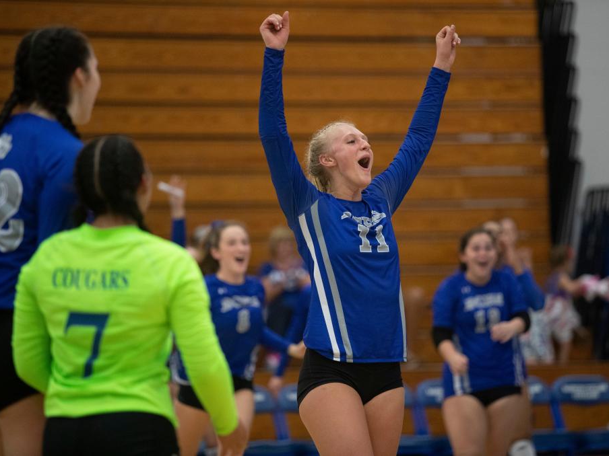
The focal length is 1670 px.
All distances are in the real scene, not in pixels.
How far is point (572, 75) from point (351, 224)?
48.0 ft

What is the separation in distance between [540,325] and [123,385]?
1465cm

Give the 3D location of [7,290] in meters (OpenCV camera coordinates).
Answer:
(-0.97, 0.20, 5.44)

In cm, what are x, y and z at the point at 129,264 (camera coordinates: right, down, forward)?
(-50, 10, 478)

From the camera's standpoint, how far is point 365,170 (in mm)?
7425

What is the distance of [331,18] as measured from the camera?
68.9 ft

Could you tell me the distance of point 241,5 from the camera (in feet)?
68.2

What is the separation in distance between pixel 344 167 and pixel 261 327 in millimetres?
4924

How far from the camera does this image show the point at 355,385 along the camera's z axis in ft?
22.7

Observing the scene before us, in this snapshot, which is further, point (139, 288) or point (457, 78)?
point (457, 78)

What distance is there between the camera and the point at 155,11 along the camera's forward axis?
20522mm

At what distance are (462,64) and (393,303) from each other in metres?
14.4

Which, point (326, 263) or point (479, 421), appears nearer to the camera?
point (326, 263)

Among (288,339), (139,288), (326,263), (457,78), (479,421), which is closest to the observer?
(139,288)

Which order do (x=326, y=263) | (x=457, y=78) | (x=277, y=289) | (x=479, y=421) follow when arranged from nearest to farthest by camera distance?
(x=326, y=263)
(x=479, y=421)
(x=277, y=289)
(x=457, y=78)

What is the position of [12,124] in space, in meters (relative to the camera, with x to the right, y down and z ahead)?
(-0.99, -0.35, 5.69)

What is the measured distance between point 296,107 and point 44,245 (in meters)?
15.7

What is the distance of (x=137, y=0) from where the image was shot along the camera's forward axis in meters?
20.5

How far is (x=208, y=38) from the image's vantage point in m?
20.8

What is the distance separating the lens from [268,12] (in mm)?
20752

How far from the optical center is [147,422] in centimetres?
472

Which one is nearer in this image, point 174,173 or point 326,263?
point 326,263

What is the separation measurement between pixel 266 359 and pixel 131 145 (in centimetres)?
1363
